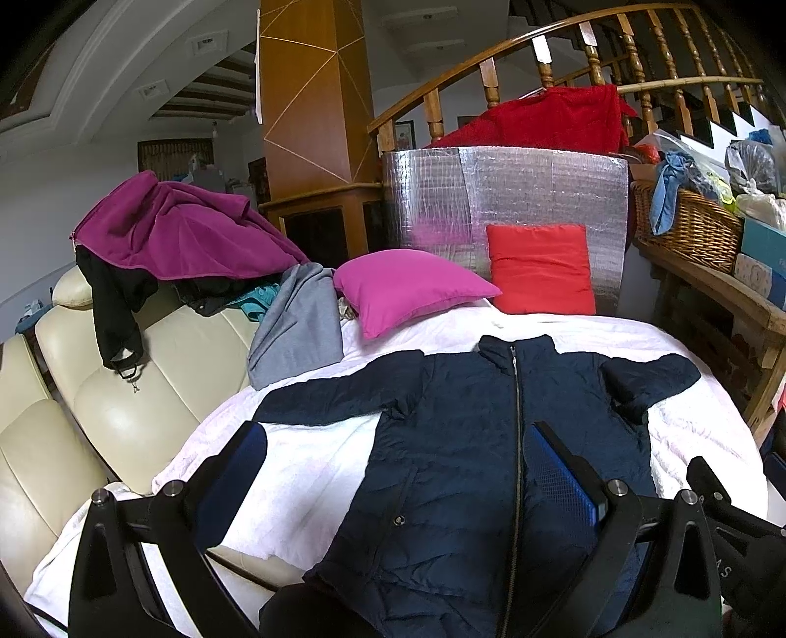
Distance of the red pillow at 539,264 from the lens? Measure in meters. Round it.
0.98 meters or so.
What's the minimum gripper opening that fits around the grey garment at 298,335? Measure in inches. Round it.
I'd put it at 9 inches.
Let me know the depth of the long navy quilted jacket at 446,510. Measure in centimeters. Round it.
The camera is 36 centimeters from the long navy quilted jacket at 446,510.
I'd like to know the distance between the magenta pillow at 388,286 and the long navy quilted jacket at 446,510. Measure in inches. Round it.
roughly 22 inches
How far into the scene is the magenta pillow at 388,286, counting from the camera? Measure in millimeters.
The depth is 765 millimeters.
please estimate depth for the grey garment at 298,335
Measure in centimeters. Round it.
I'd say 79 centimeters.
